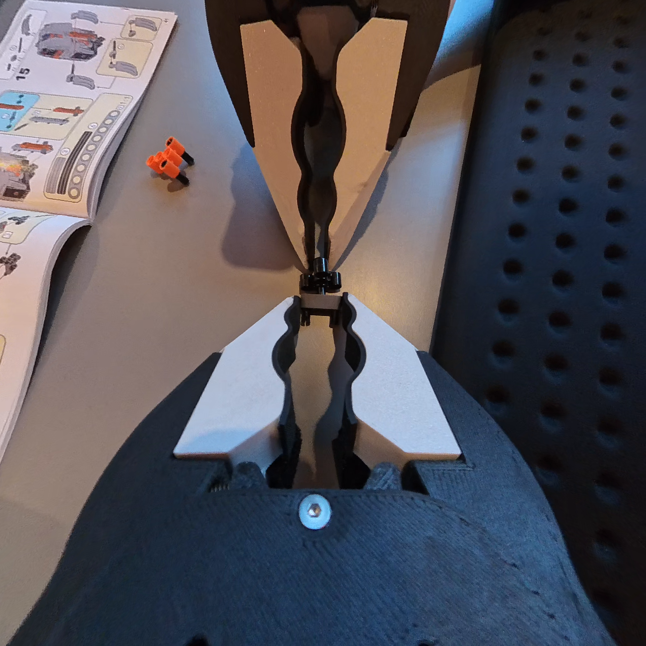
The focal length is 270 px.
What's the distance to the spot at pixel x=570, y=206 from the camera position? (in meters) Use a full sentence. The camera is separated from the spot at pixel x=570, y=206 by 0.144m.
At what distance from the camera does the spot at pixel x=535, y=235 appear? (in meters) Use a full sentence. The z-distance from the camera to the spot at pixel x=535, y=235 is 0.141m.
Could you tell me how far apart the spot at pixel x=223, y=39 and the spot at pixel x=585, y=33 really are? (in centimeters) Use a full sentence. The spot at pixel x=585, y=33 lies at a distance from the spot at pixel x=223, y=39 of about 22.7cm.
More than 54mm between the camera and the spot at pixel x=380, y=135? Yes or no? yes
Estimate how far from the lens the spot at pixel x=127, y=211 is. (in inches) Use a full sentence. The distance between the lens and the spot at pixel x=127, y=211 is 6.8in.
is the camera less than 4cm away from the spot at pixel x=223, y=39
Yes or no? no
